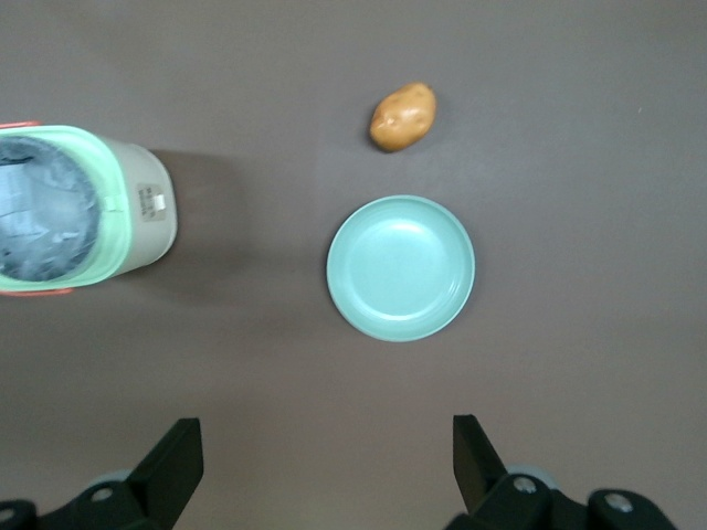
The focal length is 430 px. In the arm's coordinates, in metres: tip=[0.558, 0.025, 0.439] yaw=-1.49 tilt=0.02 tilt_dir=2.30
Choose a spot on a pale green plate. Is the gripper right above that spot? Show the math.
Pale green plate: pixel (400, 268)
Spot straight below the gripper: (356, 261)
Error right in the image: about 0.059 m
Error up in the image: about -0.013 m
Image right, in the arm's axes = (cos(yaw), sin(yaw)) = (cos(-1.49), sin(-1.49)) = (0.081, -0.997)
Image up, in the arm's axes = (-sin(yaw), cos(yaw)) = (0.997, 0.081)
Move = error right * image right + error up * image up = 0.059 * (0.081, -0.997) + (-0.013) * (0.997, 0.081) = (-0.008, -0.060) m
Target = tip + move = (0.558, 0.025) + (-0.008, -0.060) = (0.550, -0.035) m
Length of the move = sqrt((-0.008)^2 + (-0.060)^2) = 0.061 m
Lined up (within 0.02 m)? 0.061 >= 0.02, so no
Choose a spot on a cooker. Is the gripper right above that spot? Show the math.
Cooker: pixel (66, 211)
Spot straight below the gripper: (356, 261)
Error right in the image: about -0.274 m
Error up in the image: about 0.077 m
Image right, in the arm's axes = (cos(yaw), sin(yaw)) = (cos(-1.49), sin(-1.49)) = (0.081, -0.997)
Image up, in the arm's axes = (-sin(yaw), cos(yaw)) = (0.997, 0.081)
Move = error right * image right + error up * image up = -0.274 * (0.081, -0.997) + 0.077 * (0.997, 0.081) = (0.055, 0.279) m
Target = tip + move = (0.558, 0.025) + (0.055, 0.279) = (0.613, 0.304) m
Length of the move = sqrt(0.055^2 + 0.279^2) = 0.284 m
Lined up (within 0.02 m)? 0.284 >= 0.02, so no
